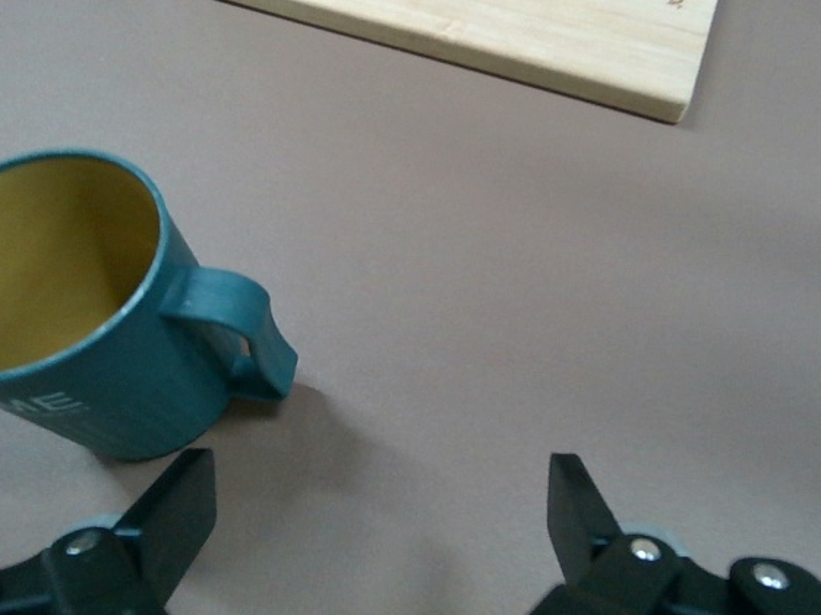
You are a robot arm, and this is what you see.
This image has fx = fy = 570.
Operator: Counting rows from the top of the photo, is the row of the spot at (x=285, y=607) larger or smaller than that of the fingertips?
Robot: The row number is larger for the spot at (x=285, y=607).
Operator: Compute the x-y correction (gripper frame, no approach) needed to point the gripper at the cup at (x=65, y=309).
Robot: It's 13.3 cm left and 4.0 cm up in the gripper's frame.
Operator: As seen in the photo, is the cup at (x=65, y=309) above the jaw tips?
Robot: Yes.
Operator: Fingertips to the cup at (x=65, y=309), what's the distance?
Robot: My estimate: 15.5 cm.
